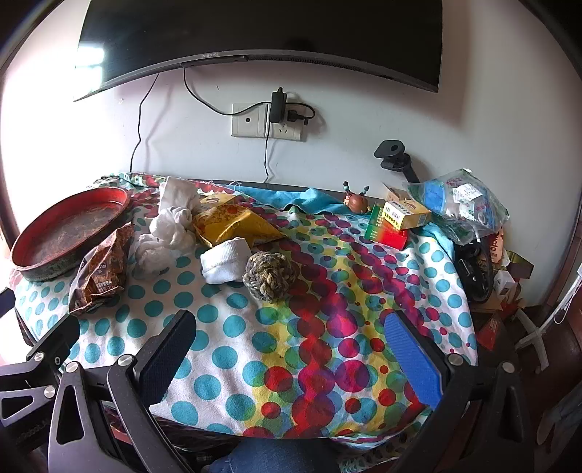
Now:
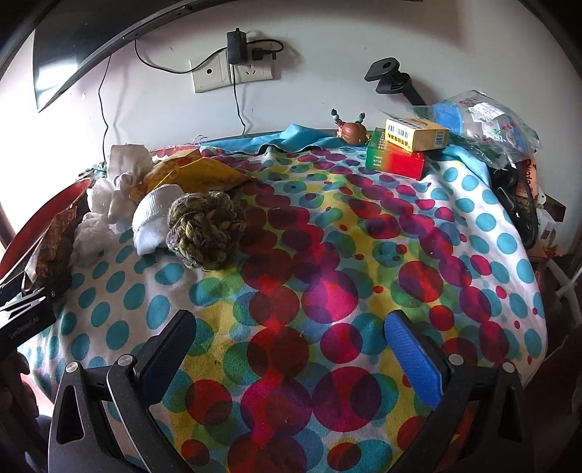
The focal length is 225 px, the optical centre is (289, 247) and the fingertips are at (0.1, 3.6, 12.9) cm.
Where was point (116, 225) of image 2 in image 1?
[175, 251]
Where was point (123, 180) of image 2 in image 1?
[184, 215]
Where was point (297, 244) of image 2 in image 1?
[321, 292]
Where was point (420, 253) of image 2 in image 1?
[393, 304]
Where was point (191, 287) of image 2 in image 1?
[256, 312]
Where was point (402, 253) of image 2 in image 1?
[383, 303]
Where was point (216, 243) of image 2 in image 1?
[283, 288]
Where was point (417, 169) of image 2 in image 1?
[401, 242]
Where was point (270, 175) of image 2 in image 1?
[297, 235]
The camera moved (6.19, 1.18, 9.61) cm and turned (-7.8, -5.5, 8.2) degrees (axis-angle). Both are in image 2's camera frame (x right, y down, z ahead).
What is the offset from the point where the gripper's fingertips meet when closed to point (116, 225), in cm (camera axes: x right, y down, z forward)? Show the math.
Same point in image 1: (175, 251)
Lens distortion: too large to triangulate
Depth by eye ≈ 19.0 cm
Right of the camera ≈ -18.8 cm
Down from the camera ≈ -2.4 cm
From the fingertips = (right, down, depth) - fingertips = (-18.8, -2.4, 19.0) - (0.1, 3.6, 12.9) = (-18.9, -6.0, 6.1) cm
Is that point where the fingertips would close? no
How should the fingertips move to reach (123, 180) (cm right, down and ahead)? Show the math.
Same point in image 1: (184, 215)
Lens distortion: too large to triangulate
Depth by eye ≈ 19.6 cm
Right of the camera ≈ -18.8 cm
Down from the camera ≈ -7.6 cm
From the fingertips = (right, down, depth) - fingertips = (-18.8, -7.6, 19.6) - (0.1, 3.6, 12.9) = (-18.9, -11.2, 6.7) cm
Is that point where the fingertips would close? no
